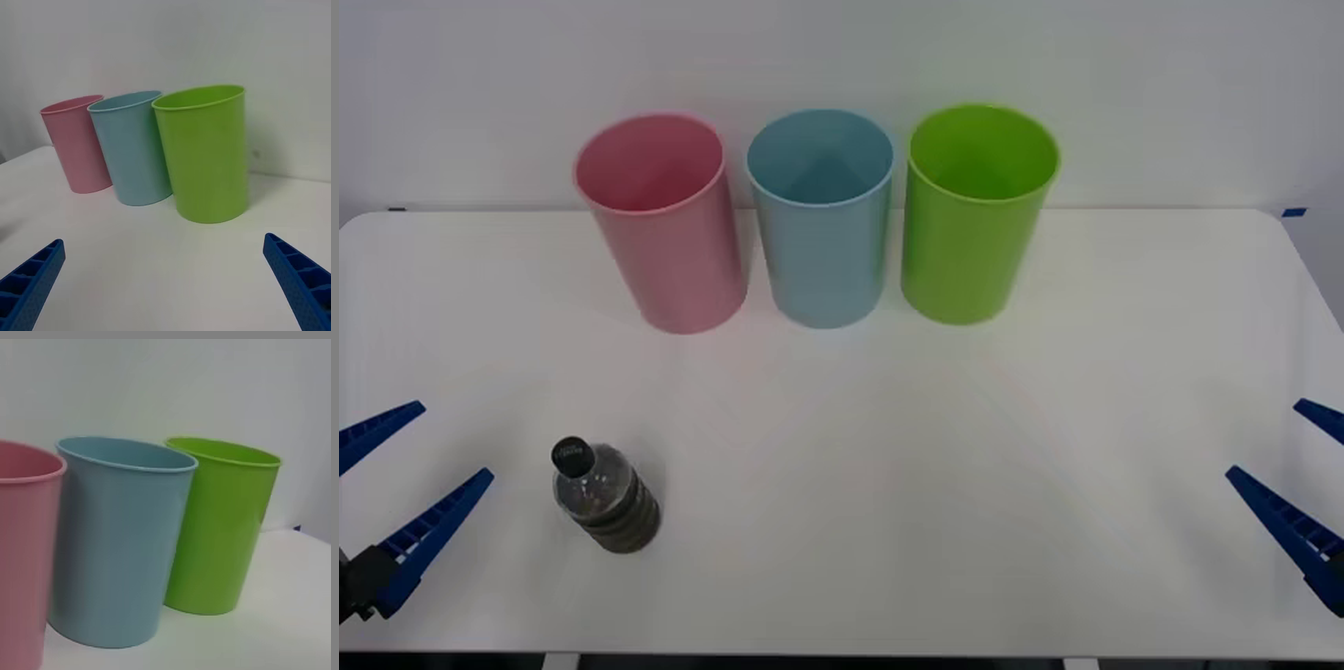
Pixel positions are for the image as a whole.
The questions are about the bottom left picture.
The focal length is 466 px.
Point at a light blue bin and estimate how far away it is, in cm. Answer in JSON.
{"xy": [121, 538], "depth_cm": 50.4}
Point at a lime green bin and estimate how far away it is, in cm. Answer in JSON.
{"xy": [219, 523], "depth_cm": 61.7}
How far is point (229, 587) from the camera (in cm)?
67.2
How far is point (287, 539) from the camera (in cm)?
105.1
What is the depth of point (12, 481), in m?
0.368
